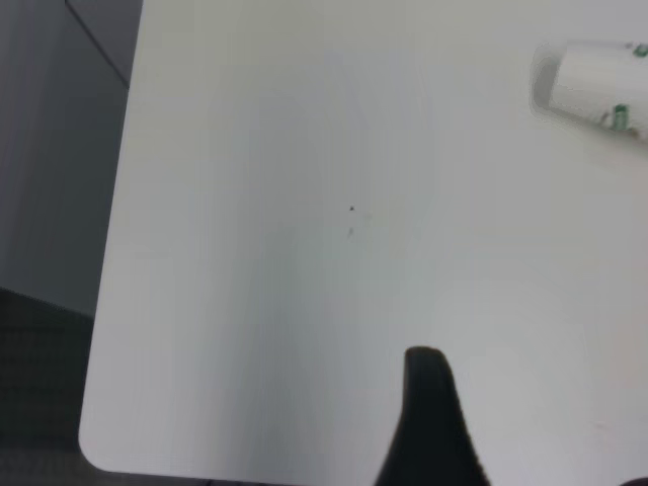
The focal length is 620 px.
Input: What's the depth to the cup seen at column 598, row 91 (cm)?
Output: Around 50.9 centimeters.
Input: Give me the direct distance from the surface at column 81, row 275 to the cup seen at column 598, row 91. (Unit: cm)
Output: Around 85.9 centimeters.
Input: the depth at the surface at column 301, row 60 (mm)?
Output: Around 589 millimeters.
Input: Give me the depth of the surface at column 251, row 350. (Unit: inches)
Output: Around 20.7 inches.
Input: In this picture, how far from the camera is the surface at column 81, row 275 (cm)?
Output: Around 105.6 centimeters.
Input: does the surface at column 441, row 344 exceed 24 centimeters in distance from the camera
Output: Yes.
